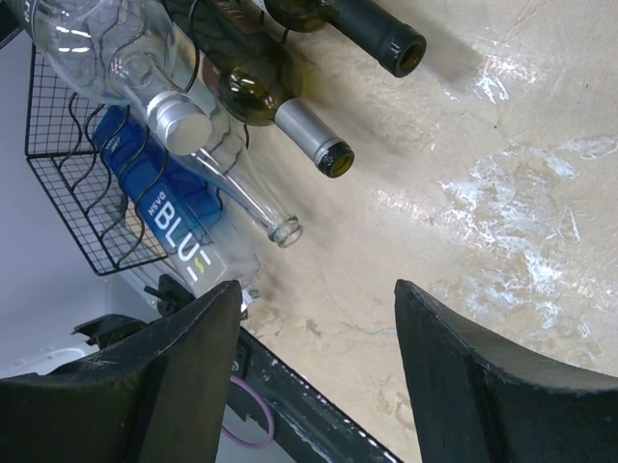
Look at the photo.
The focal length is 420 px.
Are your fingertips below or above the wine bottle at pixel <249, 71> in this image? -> below
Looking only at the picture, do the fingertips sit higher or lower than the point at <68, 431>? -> higher
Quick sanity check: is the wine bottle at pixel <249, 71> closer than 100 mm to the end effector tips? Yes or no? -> no
